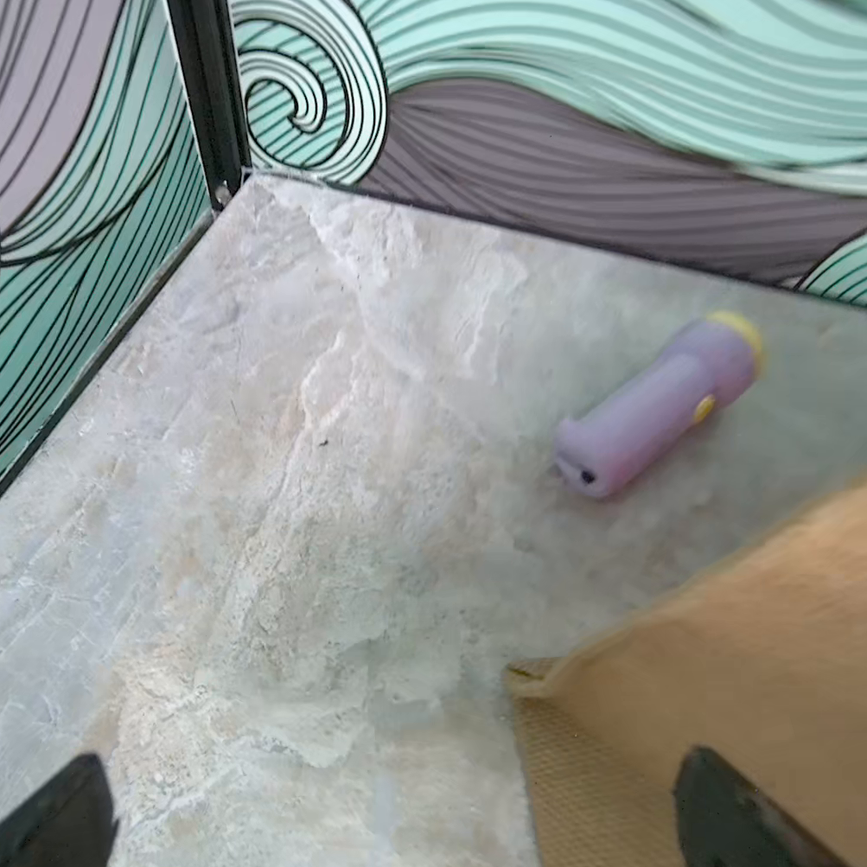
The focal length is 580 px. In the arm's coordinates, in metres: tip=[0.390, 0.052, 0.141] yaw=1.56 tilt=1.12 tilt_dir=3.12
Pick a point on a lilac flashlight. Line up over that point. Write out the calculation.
Lilac flashlight: at (704, 369)
Where the gripper would land: (386, 849)
Offset right in the picture ≈ 0.163 m
Offset up in the picture ≈ 0.190 m
Picture right, in the arm's axes = (cos(yaw), sin(yaw)) = (cos(1.56), sin(1.56)) = (0.011, 1.000)
Picture up, in the arm's axes = (-sin(yaw), cos(yaw)) = (-1.000, 0.011)
Move = offset right × picture right + offset up × picture up = 0.163 × (0.011, 1.000) + 0.190 × (-1.000, 0.011) = (-0.188, 0.165) m
Target = tip + move = (0.390, 0.052) + (-0.188, 0.165) = (0.202, 0.217) m
Distance to move = √((-0.188)² + 0.165²) = 0.250 m
Lined up to begin with (within 0.02 m)? 0.250 ≥ 0.02, so no
